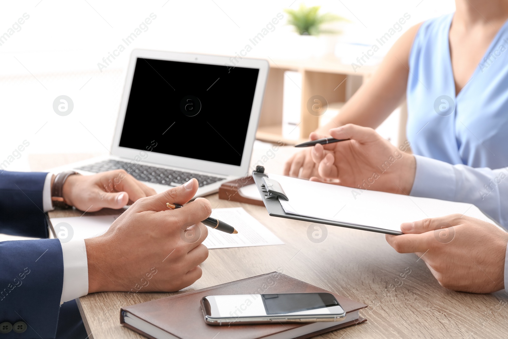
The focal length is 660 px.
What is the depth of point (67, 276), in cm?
73.4
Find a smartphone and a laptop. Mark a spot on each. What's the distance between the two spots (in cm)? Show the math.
Smartphone: at (271, 309), depth ≈ 67.5 cm
Laptop: at (185, 119), depth ≈ 118.7 cm
Offset across the image ≈ 27.2 cm
Depth offset = 118.7 - 67.5 = 51.2 cm
Distance = sqrt(offset across the image^2 + depth offset^2) = sqrt(27.2^2 + 51.2^2) = 58.0 cm
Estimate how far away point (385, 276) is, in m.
0.804
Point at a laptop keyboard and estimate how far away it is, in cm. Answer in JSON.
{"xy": [151, 173], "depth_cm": 115.8}
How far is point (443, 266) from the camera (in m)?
0.767
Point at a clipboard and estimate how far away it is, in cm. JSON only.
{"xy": [279, 211], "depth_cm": 78.0}
